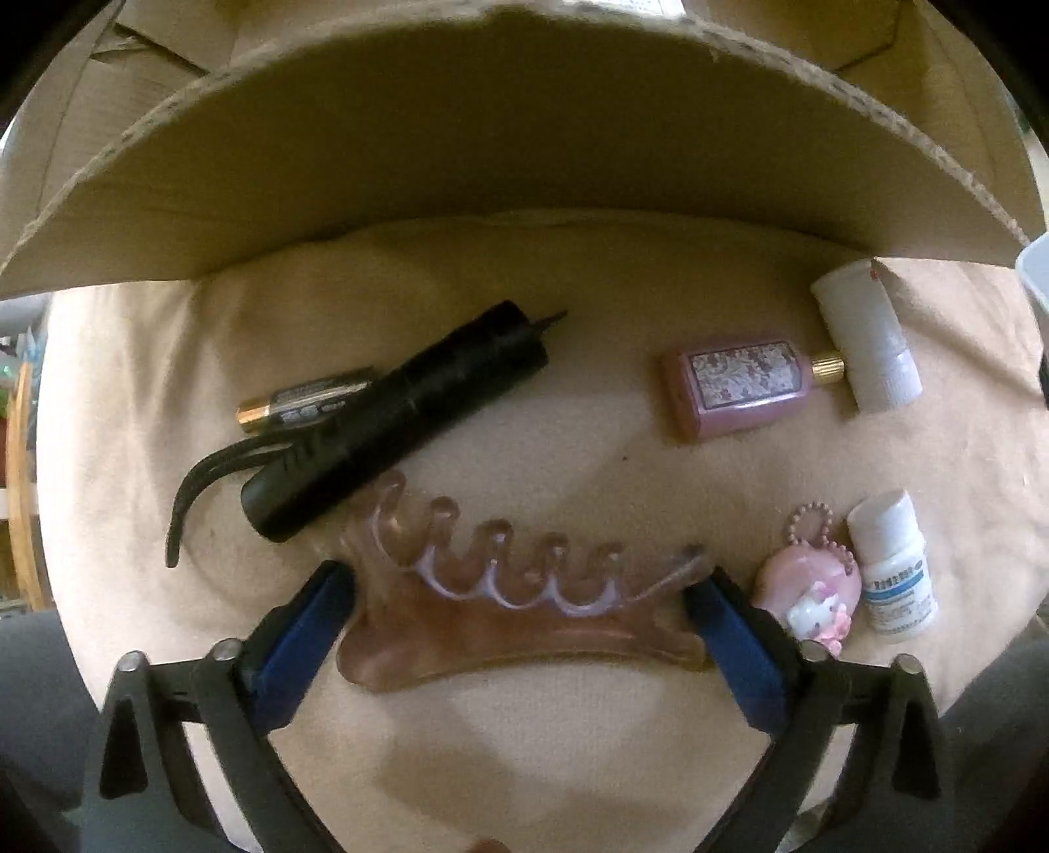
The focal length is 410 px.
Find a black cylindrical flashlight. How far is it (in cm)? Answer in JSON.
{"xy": [400, 416], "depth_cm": 8.9}
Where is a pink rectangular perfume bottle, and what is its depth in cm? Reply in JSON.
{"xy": [741, 390], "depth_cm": 9.1}
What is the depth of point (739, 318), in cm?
10.1
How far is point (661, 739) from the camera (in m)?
0.094
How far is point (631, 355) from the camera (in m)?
0.101
